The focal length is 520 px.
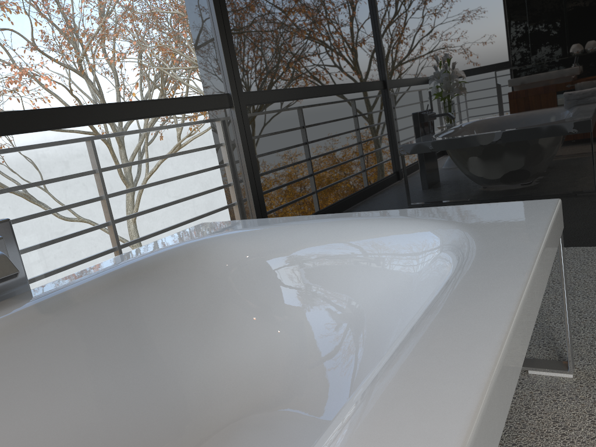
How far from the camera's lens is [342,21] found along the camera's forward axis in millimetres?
2822

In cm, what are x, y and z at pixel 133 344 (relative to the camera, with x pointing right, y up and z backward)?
(-48, -37, -150)

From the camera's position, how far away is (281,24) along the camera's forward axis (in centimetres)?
301

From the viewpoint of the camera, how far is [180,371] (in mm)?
1551

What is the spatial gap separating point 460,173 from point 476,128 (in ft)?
0.80

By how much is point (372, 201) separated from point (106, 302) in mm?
1841

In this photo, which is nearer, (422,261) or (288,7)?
(422,261)

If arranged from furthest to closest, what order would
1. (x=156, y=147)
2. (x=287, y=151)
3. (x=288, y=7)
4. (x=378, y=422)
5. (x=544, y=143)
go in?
(x=156, y=147) → (x=287, y=151) → (x=288, y=7) → (x=544, y=143) → (x=378, y=422)

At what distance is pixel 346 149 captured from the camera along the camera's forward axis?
301 cm

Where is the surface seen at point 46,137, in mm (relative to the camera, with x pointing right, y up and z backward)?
(-1775, 575, -3649)

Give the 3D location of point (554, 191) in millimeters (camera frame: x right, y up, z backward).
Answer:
(1244, 131, -2499)

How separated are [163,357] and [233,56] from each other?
7.28 feet

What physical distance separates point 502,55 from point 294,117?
121 cm

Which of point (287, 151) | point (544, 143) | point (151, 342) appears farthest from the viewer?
point (287, 151)

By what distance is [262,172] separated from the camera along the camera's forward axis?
335 cm

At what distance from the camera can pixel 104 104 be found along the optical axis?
2.46m

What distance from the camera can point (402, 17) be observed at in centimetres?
266

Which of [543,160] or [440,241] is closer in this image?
[440,241]

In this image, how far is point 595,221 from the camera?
2.44 meters

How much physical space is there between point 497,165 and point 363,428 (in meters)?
2.30

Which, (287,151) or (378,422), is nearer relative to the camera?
(378,422)

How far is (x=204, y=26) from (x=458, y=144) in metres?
5.65

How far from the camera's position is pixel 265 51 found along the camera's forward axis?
3113 mm
